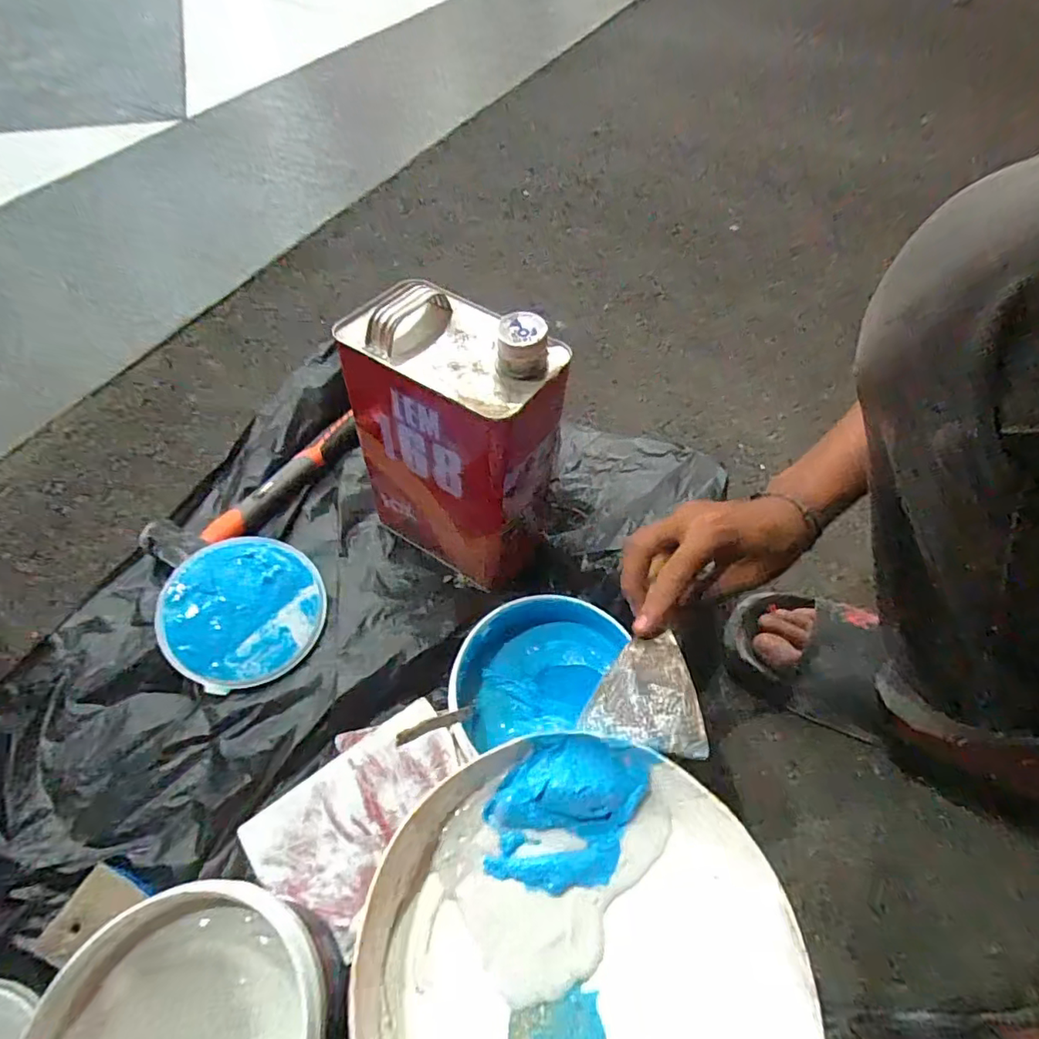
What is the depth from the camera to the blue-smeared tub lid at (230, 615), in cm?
52.4
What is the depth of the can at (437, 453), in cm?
51.0
